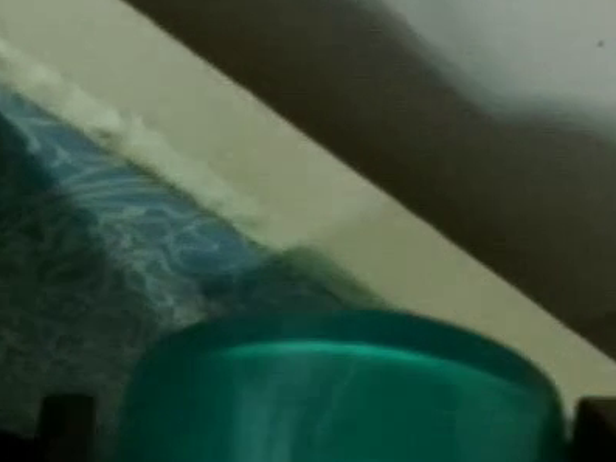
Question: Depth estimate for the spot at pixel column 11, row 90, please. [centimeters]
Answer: 16.3 centimeters

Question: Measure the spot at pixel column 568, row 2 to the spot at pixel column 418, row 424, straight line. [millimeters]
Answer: 144 millimeters

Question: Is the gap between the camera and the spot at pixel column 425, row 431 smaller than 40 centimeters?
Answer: Yes

